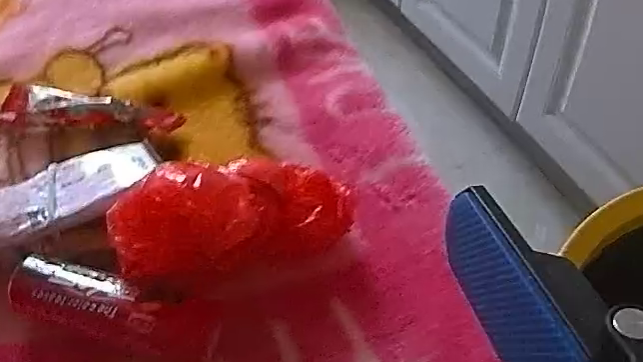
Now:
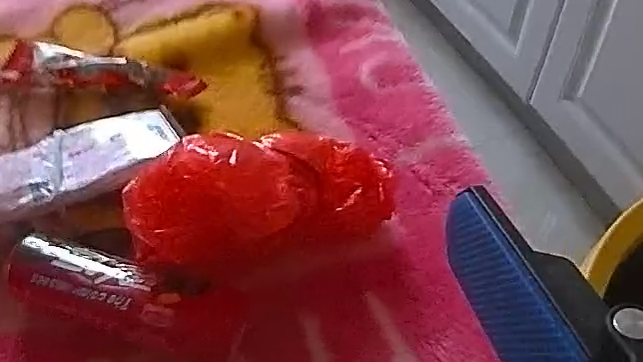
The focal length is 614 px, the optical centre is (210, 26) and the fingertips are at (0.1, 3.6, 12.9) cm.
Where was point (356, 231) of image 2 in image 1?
[318, 245]
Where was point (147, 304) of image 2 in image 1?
[132, 312]
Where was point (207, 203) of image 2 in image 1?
[177, 222]
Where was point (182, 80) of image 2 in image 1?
[162, 116]
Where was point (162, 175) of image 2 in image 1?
[138, 198]
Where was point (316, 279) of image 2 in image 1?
[283, 288]
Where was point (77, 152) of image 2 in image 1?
[69, 183]
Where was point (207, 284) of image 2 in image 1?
[183, 294]
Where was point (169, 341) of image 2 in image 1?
[153, 346]
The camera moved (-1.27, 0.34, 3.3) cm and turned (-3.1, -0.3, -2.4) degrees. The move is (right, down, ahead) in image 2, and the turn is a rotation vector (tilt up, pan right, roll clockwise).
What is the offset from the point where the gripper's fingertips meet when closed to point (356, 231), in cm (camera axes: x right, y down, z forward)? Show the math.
Same point in image 1: (318, 245)
Lens distortion: too large to triangulate
Depth by eye: about 23.4 cm
Right of the camera: about 5.9 cm
Down from the camera: about 8.3 cm
From the fingertips = (right, down, depth) - fingertips = (5.9, 8.3, 23.4) - (0.1, 3.6, 12.9) = (5.8, 4.7, 10.5) cm
Between the fingers? no
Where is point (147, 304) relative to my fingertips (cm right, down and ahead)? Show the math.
Same point in image 1: (132, 312)
Lens distortion: too large to triangulate
Depth by eye: about 19.8 cm
Right of the camera: about -2.2 cm
Down from the camera: about 9.7 cm
From the fingertips = (right, down, depth) - fingertips = (-2.2, 9.7, 19.8) - (0.1, 3.6, 12.9) = (-2.3, 6.1, 6.9) cm
Between the fingers? no
